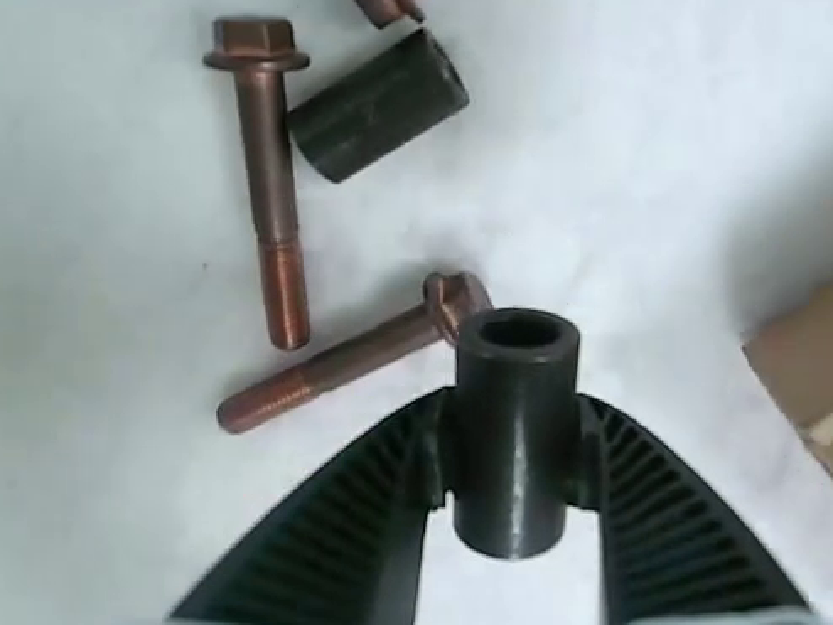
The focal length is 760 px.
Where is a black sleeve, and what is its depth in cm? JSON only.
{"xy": [516, 440], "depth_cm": 11.6}
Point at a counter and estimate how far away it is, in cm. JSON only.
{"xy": [732, 103], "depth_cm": 16.1}
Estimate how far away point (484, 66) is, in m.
0.16
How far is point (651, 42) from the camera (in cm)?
15.7
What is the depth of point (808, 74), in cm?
16.0
